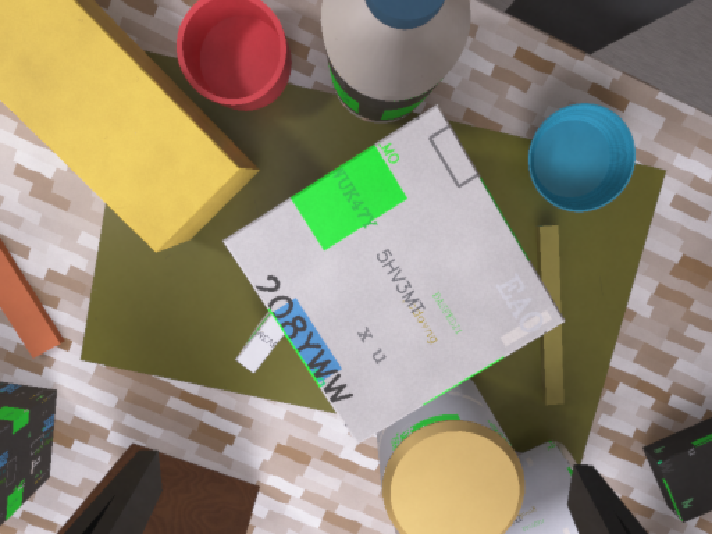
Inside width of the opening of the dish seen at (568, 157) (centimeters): 6.4
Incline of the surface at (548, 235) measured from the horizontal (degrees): 0
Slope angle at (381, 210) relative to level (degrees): 0
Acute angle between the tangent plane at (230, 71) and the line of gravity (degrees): 90
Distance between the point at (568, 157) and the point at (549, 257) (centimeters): 6.6
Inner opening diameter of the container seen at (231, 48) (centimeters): 5.6
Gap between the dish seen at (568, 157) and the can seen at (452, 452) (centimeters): 12.3
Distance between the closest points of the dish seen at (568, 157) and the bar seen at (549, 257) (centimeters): 1.3
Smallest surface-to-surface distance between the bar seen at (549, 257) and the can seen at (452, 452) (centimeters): 4.2
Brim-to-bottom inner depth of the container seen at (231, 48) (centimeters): 3.7
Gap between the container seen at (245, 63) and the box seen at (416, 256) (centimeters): 6.2
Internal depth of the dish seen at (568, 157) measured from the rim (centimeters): 1.7
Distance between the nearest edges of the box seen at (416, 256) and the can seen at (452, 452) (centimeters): 4.7
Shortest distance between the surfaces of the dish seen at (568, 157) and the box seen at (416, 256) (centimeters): 5.8
